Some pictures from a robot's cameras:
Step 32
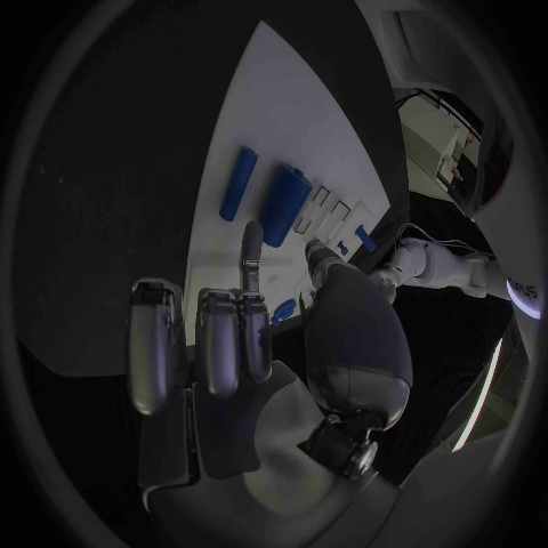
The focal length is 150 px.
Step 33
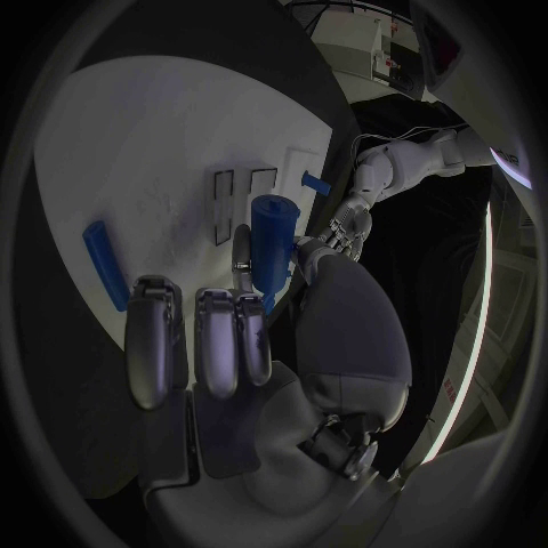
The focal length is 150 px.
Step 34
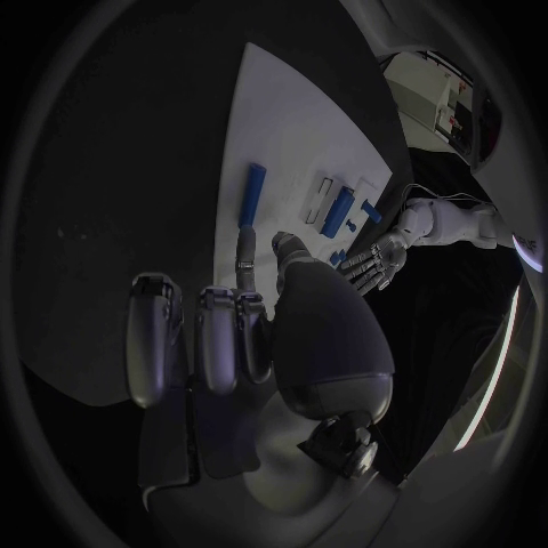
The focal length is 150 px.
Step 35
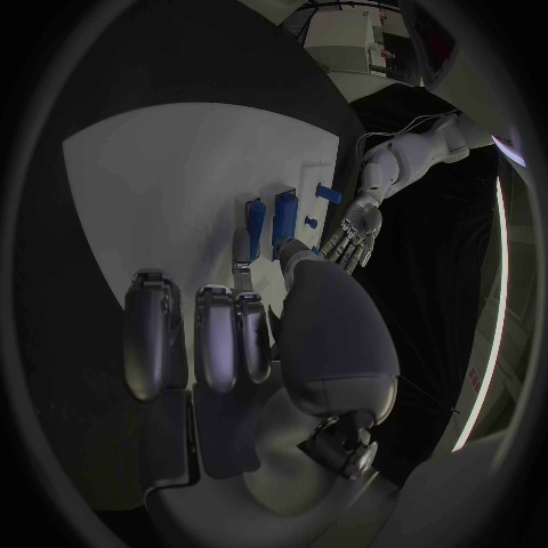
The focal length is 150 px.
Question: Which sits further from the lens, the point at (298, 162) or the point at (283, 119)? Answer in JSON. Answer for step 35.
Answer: {"result": "point at (298, 162)"}

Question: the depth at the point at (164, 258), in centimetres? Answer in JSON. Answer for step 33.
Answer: {"result_cm": 10.9}

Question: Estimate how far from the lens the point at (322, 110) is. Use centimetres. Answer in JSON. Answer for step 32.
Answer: {"result_cm": 10.4}

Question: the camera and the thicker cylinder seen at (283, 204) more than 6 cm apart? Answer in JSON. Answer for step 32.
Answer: {"result": true}

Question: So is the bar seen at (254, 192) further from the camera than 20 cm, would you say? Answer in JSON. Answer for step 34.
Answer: {"result": false}

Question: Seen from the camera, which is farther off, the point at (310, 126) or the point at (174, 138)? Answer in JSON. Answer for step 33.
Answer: {"result": "point at (310, 126)"}

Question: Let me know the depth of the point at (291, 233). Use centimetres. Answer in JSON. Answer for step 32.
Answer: {"result_cm": 20.2}

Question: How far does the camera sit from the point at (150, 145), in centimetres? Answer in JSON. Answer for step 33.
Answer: {"result_cm": 6.4}

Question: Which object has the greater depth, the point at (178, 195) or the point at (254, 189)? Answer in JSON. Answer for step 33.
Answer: {"result": "point at (254, 189)"}

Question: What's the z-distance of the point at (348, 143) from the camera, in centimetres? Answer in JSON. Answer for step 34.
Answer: {"result_cm": 15.8}

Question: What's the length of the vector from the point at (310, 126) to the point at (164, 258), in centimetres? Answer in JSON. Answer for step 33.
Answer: {"result_cm": 23.8}

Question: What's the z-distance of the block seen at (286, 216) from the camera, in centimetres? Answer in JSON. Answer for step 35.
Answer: {"result_cm": 16.3}

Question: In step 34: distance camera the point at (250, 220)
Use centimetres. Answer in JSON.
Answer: {"result_cm": 13.5}

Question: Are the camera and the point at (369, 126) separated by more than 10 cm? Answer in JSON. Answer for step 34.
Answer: {"result": true}

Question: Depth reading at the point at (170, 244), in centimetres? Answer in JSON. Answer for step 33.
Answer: {"result_cm": 10.9}

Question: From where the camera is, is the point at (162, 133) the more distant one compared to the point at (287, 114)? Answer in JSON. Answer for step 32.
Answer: {"result": false}

